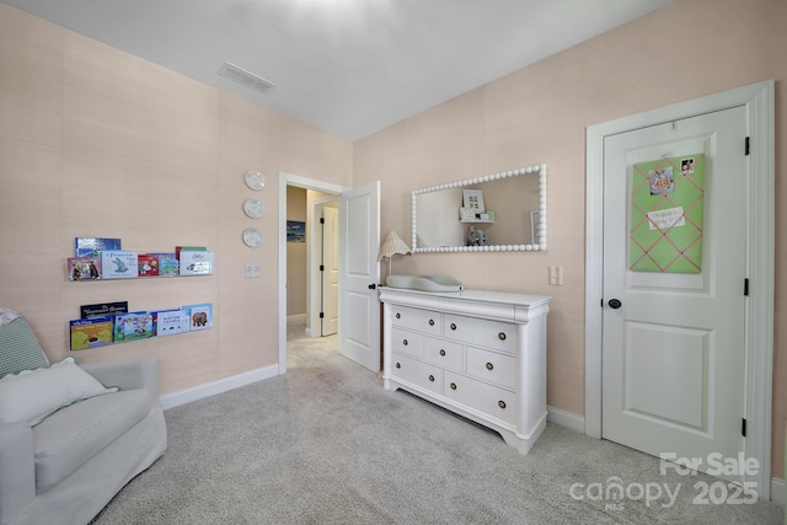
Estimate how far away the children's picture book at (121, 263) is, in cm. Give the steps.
Opposite edges: (100, 265), (138, 265)
Real size ≈ 27.5 cm
Size in pixels = 138 − 100 = 38 px
Focal length ≈ 290 px
Depth = focal length × real size / size in pixels = 290 × 27.5 / 38 = 209.9 cm
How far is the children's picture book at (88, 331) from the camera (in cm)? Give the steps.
Opposite edges: (69, 333), (113, 333)
Real size ≈ 31.1 cm
Size in pixels = 113 − 69 = 44 px
Depth = focal length × real size / size in pixels = 290 × 31.1 / 44 = 205.0 cm
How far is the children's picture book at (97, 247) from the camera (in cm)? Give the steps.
Opposite edges: (74, 247), (121, 247)
Real size ≈ 33.8 cm
Size in pixels = 121 − 74 = 47 px
Depth = focal length × real size / size in pixels = 290 × 33.8 / 47 = 208.6 cm
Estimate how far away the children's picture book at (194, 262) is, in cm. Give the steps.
Opposite edges: (178, 262), (213, 262)
Real size ≈ 30.4 cm
Size in pixels = 213 − 178 = 35 px
Depth = focal length × real size / size in pixels = 290 × 30.4 / 35 = 251.9 cm
